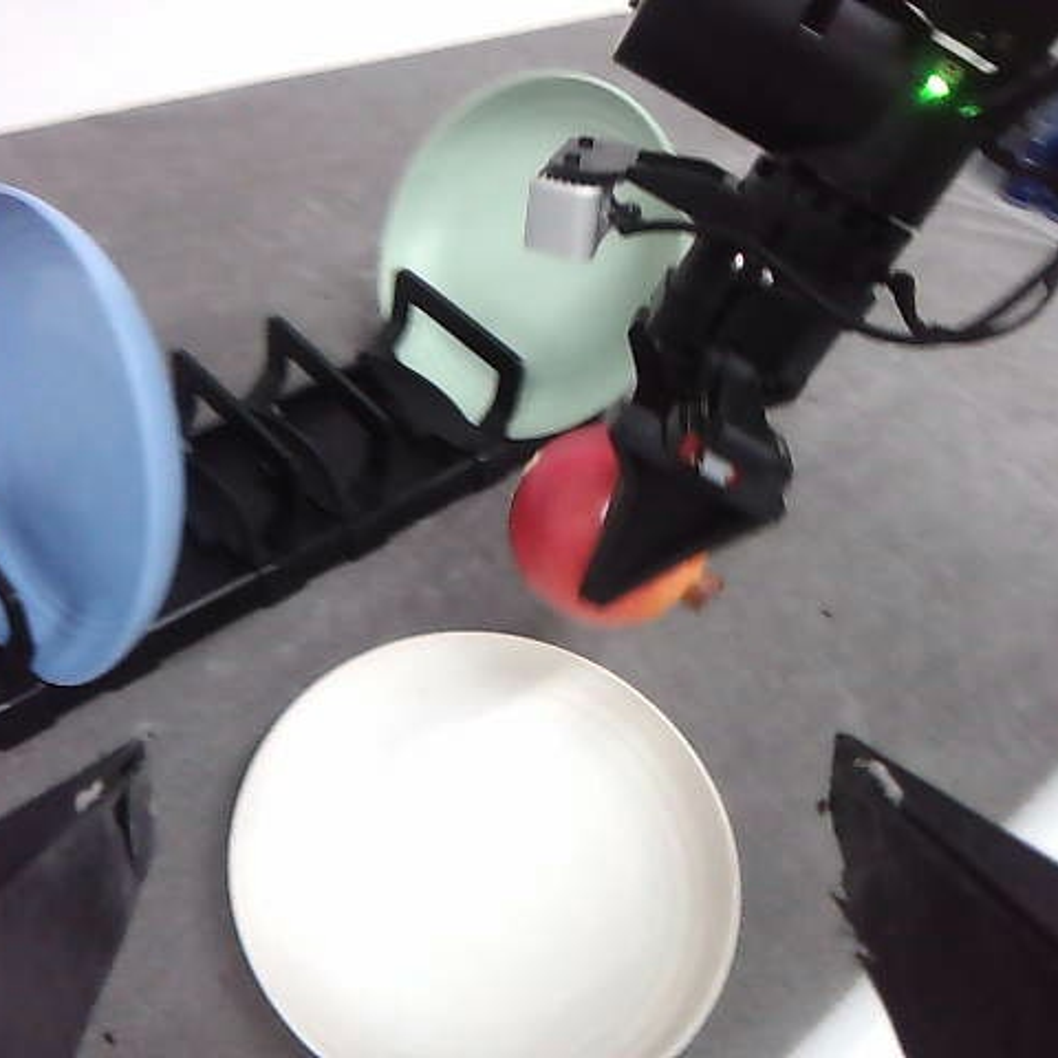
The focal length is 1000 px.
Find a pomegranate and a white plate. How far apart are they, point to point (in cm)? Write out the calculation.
Pomegranate: at (569, 479), depth ~ 40.3 cm
White plate: at (488, 865), depth ~ 42.0 cm
Difference in the image plane ~ 16.4 cm
Depth difference = 42.0 - 40.3 = 1.7 cm
Total distance = sqrt(difference in the image plane**2 + depth difference**2) = sqrt(16.4**2 + 1.7**2) = 16.5 cm
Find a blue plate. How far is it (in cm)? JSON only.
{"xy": [40, 408], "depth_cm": 44.6}
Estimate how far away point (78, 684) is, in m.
0.440
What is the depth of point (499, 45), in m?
0.994
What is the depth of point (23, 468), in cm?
46.4
